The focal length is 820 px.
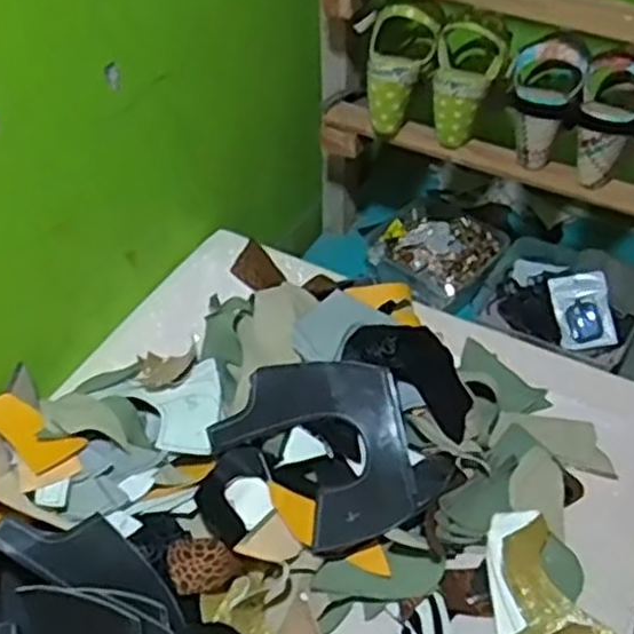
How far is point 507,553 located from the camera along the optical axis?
2.373 feet

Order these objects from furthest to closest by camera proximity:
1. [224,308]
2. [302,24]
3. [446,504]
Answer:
[302,24] → [224,308] → [446,504]

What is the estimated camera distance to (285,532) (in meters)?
0.701

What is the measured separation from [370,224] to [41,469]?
2.336 ft

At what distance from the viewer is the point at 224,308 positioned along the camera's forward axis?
85.8 centimetres

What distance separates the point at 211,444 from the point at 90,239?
251 millimetres

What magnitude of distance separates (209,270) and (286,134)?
23.3cm

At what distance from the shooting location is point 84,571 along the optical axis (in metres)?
0.625

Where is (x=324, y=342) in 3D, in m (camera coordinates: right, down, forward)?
(0.007, 0.025, 0.800)

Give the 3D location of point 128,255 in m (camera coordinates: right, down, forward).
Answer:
(-0.208, -0.067, 0.920)

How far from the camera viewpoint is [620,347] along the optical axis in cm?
101.5

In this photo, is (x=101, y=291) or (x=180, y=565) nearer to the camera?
(x=180, y=565)

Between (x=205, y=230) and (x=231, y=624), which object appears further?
(x=205, y=230)

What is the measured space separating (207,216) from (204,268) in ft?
0.209

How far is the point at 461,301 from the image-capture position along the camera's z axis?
112.7 cm

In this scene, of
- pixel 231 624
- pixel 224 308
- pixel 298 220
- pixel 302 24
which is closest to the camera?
pixel 231 624

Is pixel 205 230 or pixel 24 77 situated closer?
pixel 24 77

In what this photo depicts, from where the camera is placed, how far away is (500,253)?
114.4 centimetres

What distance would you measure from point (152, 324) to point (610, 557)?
57.6 cm

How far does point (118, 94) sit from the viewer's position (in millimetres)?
799

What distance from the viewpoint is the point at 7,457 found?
74.0cm

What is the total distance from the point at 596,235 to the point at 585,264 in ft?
0.651

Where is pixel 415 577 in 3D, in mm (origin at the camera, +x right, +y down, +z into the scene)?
(86, 227, 700)
